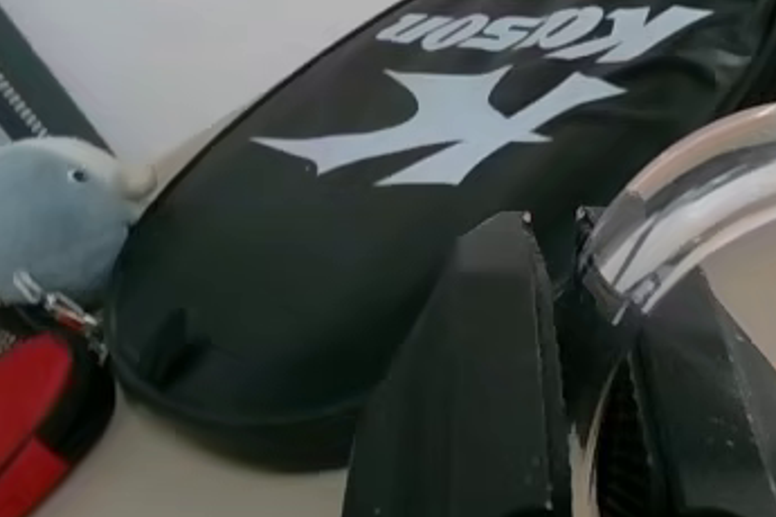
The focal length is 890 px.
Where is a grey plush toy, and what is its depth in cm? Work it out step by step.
Position in the image: (46, 214)
Endpoints: (5, 299), (80, 141)
Span in pixels = √((80 - 5)² + (299 - 141)²) = 175 px
Actual span ≈ 6.7 cm
Depth = focal length × actual span / span in pixels = 890 × 6.7 / 175 = 34.1 cm
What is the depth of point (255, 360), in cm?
25.5
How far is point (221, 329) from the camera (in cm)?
27.2
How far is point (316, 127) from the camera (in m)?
0.355
